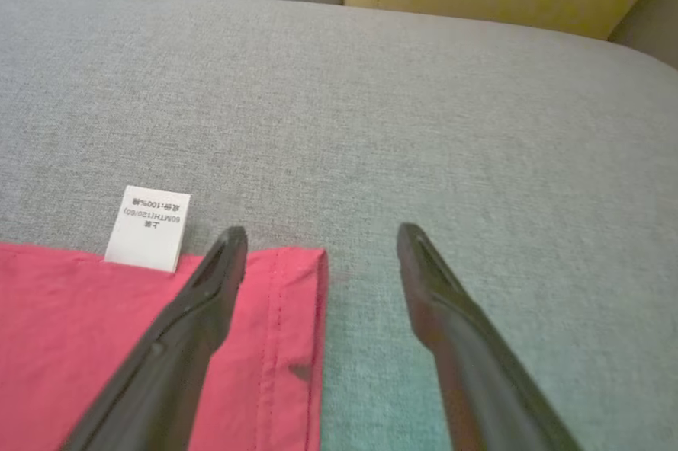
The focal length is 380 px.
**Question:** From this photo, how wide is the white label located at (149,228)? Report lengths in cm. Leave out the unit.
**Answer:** 2.9

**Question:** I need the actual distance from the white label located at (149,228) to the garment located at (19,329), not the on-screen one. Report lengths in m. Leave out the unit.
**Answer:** 0.056

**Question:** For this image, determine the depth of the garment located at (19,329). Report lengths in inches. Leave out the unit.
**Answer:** 5.2

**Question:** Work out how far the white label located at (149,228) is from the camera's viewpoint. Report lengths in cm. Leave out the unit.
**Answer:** 15.2

